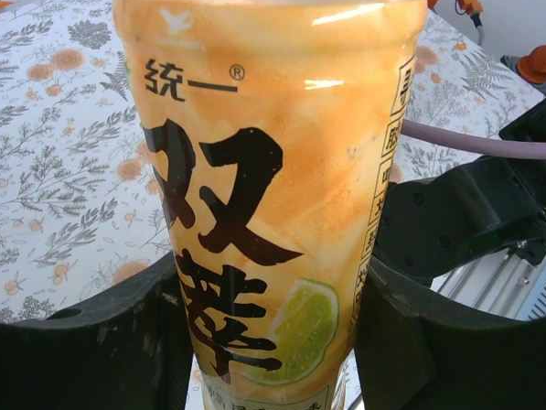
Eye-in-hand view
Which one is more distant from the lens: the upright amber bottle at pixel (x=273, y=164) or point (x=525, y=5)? Point (x=525, y=5) sits farther back.
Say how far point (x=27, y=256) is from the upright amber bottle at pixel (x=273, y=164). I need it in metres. My estimate is 0.416 metres.
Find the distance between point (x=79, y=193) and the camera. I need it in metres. It's 0.421 metres away.
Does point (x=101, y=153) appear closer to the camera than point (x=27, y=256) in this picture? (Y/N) N
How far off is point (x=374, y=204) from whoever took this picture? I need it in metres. Roughly 0.083 metres.
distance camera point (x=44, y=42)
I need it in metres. Its depth is about 0.505 metres.
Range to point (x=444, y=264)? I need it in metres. Maybe 0.197 metres.
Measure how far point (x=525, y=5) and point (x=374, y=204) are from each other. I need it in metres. Straight line: 0.820 metres.
